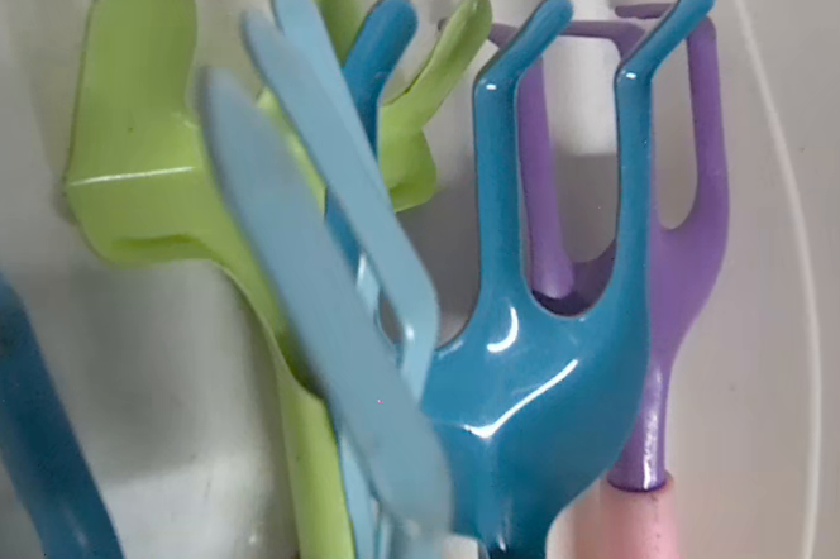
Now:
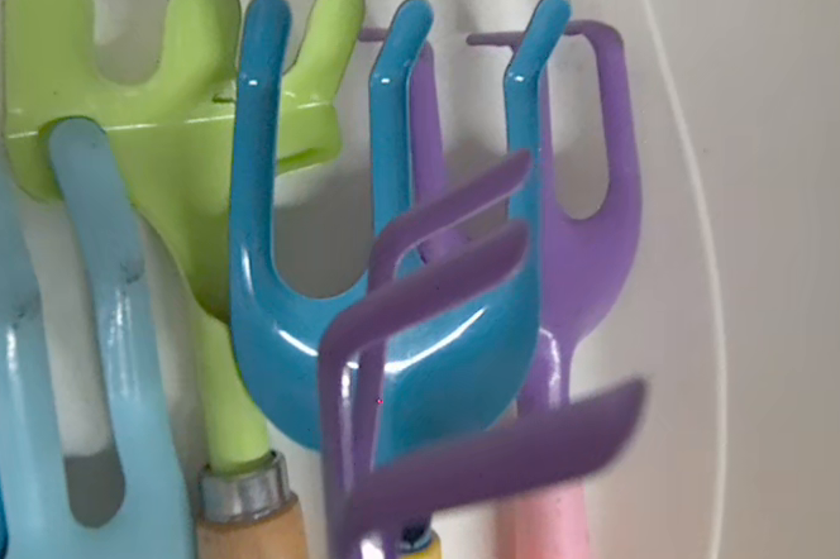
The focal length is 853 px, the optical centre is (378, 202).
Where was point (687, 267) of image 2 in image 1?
[777, 273]
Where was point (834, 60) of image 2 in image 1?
out of view
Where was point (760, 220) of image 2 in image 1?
out of view
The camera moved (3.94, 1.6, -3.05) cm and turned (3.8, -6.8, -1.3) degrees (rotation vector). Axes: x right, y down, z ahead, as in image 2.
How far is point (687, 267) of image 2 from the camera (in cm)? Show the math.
Match in image 1: (777, 273)
Lens distortion: small
Without the rotation = (777, 273) rotated by (-3.8, 6.8, 1.3) degrees = (910, 348)
Parallax in x = 910 - 687 = 223 px
Pixels from centre = 910 - 378 = 532 px
Depth = (focal length * move right - pixels from centre * move ahead) / parallax = (853 * 3.94 - 532 * (-3.05)) / 223 = (3360.82 - (-1622.6)) / 223 = 4983.42 / 223 = 22.3 cm
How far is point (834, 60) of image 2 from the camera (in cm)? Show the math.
Match in image 1: out of view, so can't triangulate
Depth ~ 19.3 cm
